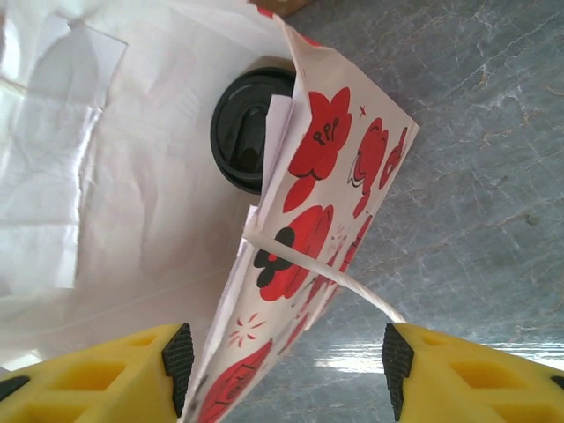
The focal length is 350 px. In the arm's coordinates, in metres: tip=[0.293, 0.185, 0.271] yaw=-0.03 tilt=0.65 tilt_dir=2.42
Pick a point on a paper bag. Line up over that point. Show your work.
Paper bag: at (77, 242)
Spot straight below the gripper: (427, 233)
Offset right in the image ≈ -0.121 m
Offset up in the image ≈ 0.015 m (as if seen from straight overhead; perspective puts the point's pixel below the landing spot)
Image right, in the arm's axes = (cos(yaw), sin(yaw)) = (cos(-0.03), sin(-0.03)) = (1.000, -0.030)
Image up, in the arm's axes = (-sin(yaw), cos(yaw)) = (0.030, 1.000)
Move = offset right · image right + offset up · image up = -0.121 · (1.000, -0.030) + 0.015 · (0.030, 1.000) = (-0.121, 0.019) m
Target = tip + move = (0.293, 0.185) + (-0.121, 0.019) = (0.172, 0.204) m
Length of the move = √((-0.121)² + 0.019²) = 0.122 m
Lined up before the move (within 0.02 m)? 0.122 ≥ 0.02, so no
